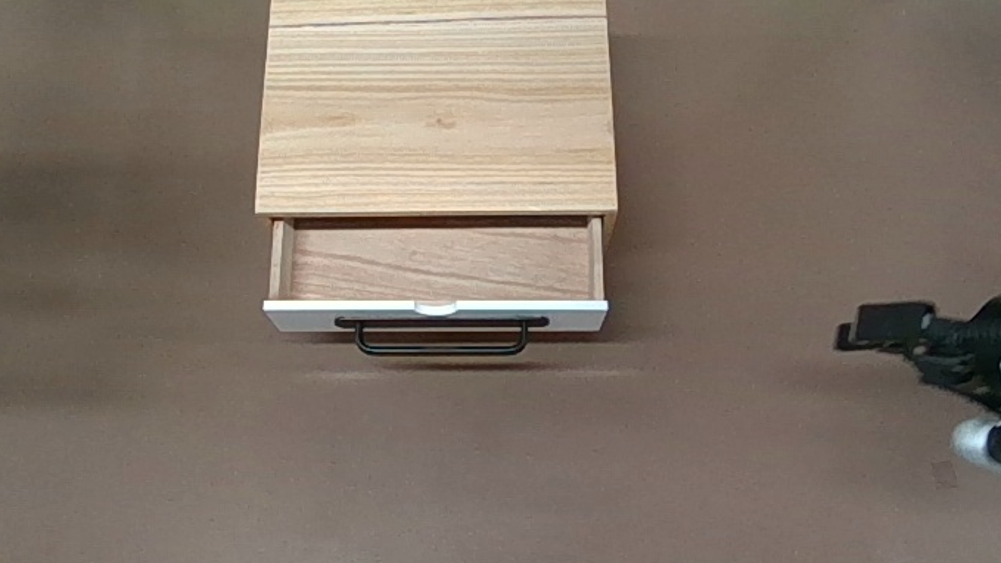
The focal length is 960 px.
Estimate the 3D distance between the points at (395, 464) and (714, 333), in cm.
39.2
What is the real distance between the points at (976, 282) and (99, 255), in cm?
102.9
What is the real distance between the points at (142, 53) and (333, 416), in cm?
53.9
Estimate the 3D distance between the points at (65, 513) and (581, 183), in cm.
65.3
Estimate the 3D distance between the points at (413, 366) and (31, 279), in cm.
46.2
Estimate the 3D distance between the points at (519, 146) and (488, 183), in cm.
4.9
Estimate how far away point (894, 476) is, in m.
1.05
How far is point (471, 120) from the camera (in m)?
0.95
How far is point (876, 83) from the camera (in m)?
1.21
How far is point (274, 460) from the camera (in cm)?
105.8
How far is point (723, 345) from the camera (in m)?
1.09
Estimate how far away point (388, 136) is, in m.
0.94
